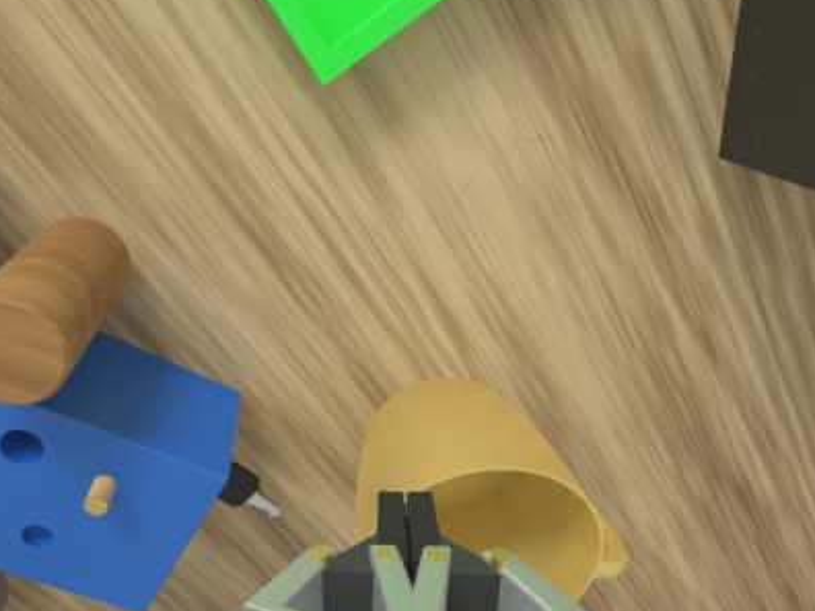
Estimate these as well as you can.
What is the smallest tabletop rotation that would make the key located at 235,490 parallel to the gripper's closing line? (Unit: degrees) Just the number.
45

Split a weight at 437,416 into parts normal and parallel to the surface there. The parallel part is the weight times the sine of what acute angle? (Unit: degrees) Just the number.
83

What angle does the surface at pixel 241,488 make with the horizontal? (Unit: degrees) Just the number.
1

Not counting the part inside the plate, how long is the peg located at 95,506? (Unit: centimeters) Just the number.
1.2

